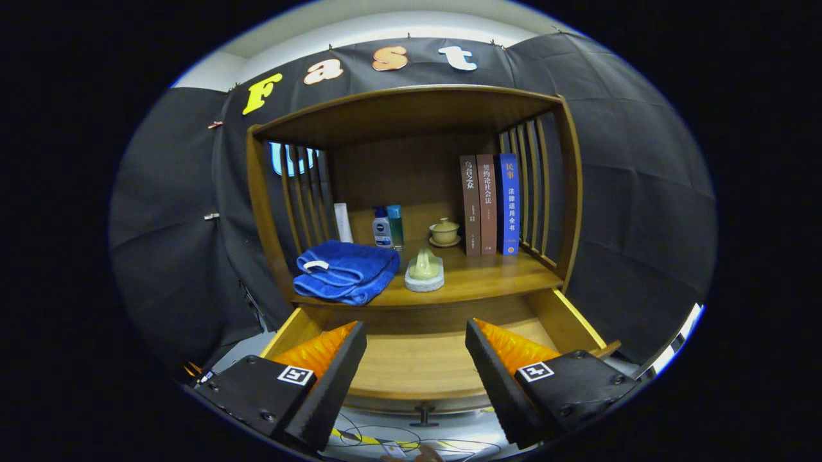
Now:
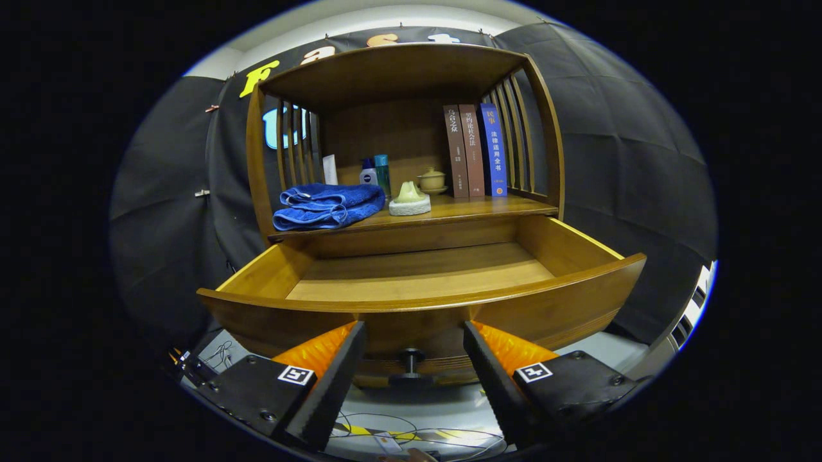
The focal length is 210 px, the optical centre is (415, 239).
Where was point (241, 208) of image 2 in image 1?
[251, 233]
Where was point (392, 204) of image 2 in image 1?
[407, 278]
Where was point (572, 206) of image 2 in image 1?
[581, 239]
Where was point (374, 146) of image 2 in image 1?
[386, 188]
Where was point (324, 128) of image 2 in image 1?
[333, 164]
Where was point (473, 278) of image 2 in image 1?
hidden
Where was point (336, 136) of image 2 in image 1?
[346, 175]
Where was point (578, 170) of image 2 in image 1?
[590, 204]
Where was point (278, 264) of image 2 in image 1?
[303, 325]
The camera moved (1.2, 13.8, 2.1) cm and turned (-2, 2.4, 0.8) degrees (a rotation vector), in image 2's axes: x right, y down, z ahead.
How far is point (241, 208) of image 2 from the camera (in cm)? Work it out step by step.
Match in image 1: (251, 233)
Lens distortion: too large to triangulate
Estimated depth ≈ 89.4 cm
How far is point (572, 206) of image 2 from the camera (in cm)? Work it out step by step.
Match in image 1: (581, 239)
Lens distortion: too large to triangulate
Estimated depth ≈ 74.4 cm
